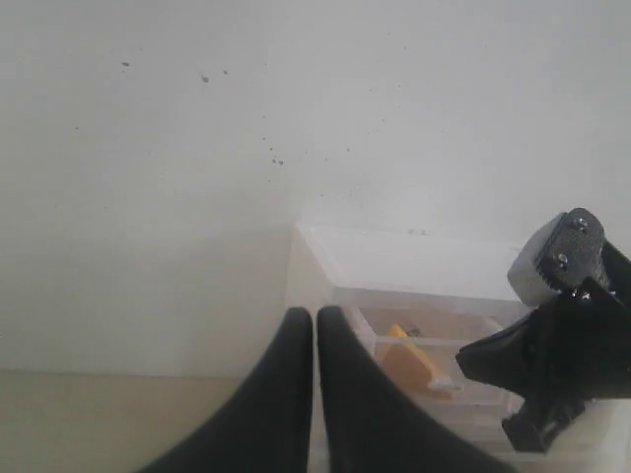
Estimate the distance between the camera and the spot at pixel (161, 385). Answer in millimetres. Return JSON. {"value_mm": 650}
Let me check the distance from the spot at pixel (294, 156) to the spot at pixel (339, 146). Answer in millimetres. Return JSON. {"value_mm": 61}
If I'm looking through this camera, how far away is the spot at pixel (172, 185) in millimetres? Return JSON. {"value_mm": 616}
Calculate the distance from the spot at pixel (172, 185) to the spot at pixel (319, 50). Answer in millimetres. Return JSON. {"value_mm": 252}
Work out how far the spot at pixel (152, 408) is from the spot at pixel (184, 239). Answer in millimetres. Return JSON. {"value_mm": 210}
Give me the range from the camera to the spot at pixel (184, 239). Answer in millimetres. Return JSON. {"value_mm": 632}
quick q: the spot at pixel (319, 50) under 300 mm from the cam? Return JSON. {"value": false}
